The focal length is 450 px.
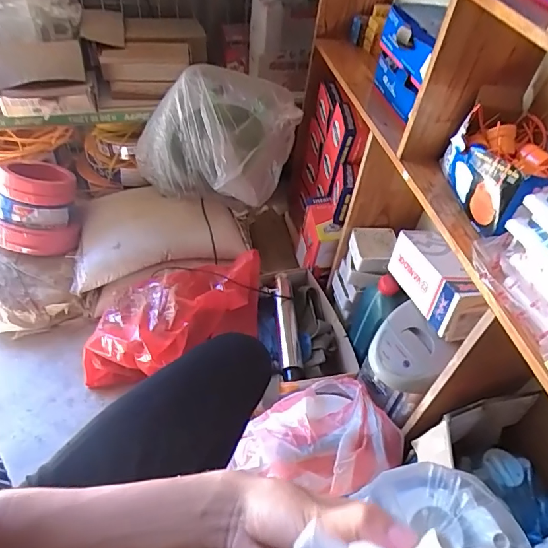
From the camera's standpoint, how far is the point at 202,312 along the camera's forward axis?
1.18 metres

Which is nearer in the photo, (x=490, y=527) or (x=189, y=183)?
(x=490, y=527)

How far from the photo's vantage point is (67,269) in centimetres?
136.2

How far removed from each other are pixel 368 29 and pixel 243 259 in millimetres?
715

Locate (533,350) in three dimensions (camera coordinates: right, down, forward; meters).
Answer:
(0.334, 0.098, 0.578)

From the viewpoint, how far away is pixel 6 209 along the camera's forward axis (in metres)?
1.32

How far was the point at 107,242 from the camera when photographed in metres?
1.37

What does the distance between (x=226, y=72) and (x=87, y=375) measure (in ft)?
3.04

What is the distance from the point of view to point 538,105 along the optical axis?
0.77 meters

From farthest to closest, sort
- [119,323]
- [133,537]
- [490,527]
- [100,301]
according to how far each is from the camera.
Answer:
[100,301], [119,323], [490,527], [133,537]

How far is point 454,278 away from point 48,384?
1059mm

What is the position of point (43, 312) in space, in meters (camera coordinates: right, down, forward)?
(-0.671, 0.113, 1.312)

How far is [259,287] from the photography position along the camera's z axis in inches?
51.23

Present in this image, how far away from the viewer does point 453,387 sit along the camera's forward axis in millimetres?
795

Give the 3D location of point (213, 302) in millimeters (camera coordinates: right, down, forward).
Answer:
(-158, 73, 1176)

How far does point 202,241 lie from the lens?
1374 mm

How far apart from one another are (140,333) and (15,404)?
40.9cm

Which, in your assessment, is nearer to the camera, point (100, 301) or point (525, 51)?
point (525, 51)

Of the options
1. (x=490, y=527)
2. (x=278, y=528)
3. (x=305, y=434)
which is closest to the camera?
(x=278, y=528)

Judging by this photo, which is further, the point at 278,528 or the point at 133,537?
the point at 133,537

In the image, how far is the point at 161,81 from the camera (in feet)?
4.61

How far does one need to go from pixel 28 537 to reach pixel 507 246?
0.63 metres

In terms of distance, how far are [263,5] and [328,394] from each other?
112.8cm
